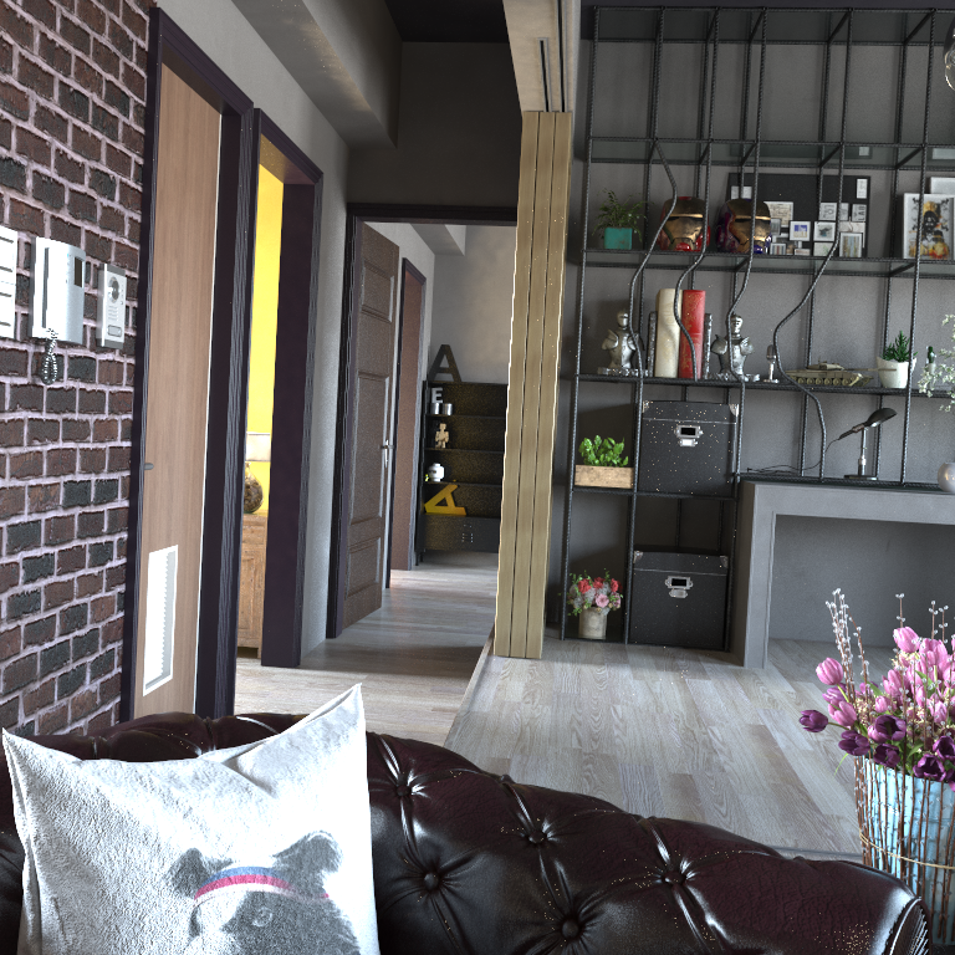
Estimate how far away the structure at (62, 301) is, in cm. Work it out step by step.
Opposite edges: (54, 240), (51, 383)
Actual size ≈ 37.7 cm
Size in the image = √((54 − 51)² + (383 − 240)²) = 143 px
Focal length ≈ 1100 px
Distance = focal length × actual size / size in the image = 1100 × 37.7 / 143 = 290.0 cm
